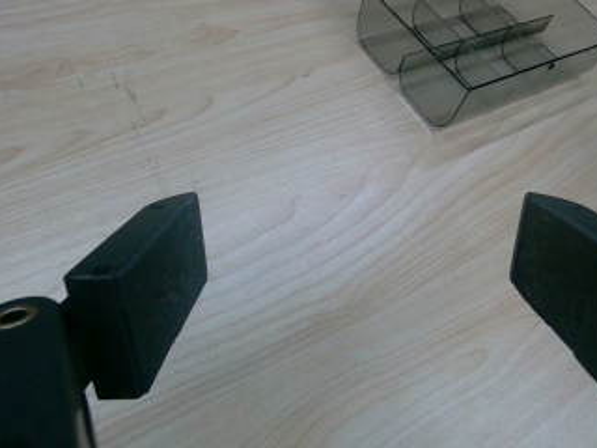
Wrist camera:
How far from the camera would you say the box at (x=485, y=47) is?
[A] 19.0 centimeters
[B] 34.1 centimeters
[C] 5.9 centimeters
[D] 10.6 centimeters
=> B
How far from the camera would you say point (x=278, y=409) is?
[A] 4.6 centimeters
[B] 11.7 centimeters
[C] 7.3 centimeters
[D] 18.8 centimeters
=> D
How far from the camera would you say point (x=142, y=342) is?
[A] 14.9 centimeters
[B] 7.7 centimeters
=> B
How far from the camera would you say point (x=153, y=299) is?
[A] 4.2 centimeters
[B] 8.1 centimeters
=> B
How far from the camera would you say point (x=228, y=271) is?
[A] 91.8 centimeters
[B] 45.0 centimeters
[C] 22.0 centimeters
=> C
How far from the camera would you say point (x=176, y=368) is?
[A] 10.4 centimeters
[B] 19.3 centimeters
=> B
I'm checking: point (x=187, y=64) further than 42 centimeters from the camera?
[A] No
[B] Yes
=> A
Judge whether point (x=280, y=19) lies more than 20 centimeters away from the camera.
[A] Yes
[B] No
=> A
